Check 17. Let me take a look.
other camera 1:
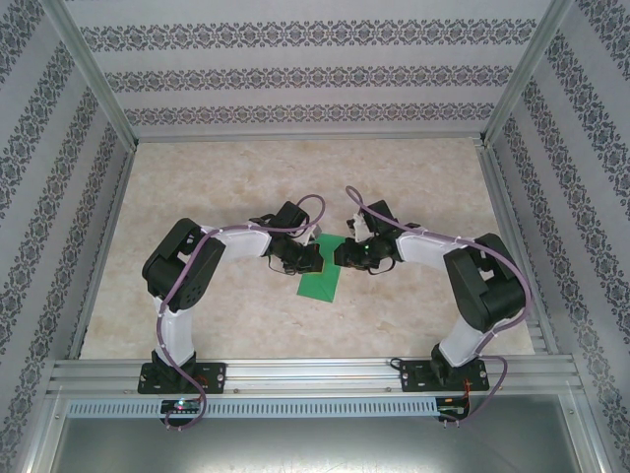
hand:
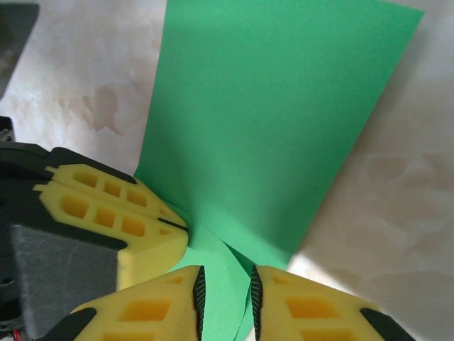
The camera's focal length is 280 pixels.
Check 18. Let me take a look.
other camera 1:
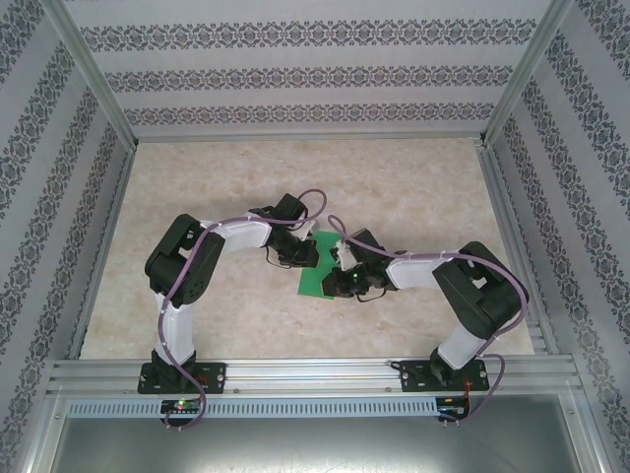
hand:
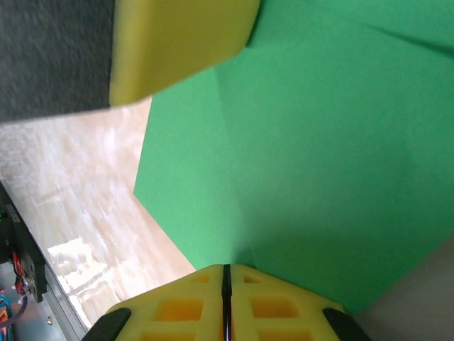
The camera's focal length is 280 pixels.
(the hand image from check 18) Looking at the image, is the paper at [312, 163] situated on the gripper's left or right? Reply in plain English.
Right for the paper at [312, 163].
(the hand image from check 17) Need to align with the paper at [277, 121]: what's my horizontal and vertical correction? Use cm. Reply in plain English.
Approximately 1.7 centimeters to the right and 4.6 centimeters up.
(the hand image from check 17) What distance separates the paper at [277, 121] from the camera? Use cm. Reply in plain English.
The paper at [277, 121] sits about 9.9 centimeters away.
